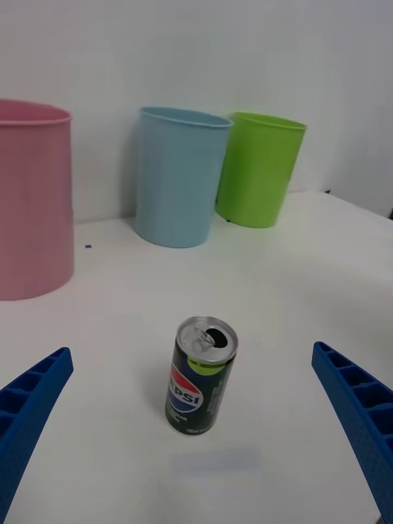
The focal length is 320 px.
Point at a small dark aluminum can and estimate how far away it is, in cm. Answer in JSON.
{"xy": [202, 387], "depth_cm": 26.2}
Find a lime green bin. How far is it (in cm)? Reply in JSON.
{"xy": [258, 169], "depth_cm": 67.8}
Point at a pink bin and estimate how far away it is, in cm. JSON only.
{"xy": [32, 201], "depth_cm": 37.3}
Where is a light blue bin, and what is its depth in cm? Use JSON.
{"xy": [178, 176], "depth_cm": 54.1}
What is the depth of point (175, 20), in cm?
54.5
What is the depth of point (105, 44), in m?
0.505
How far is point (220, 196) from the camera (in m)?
0.762
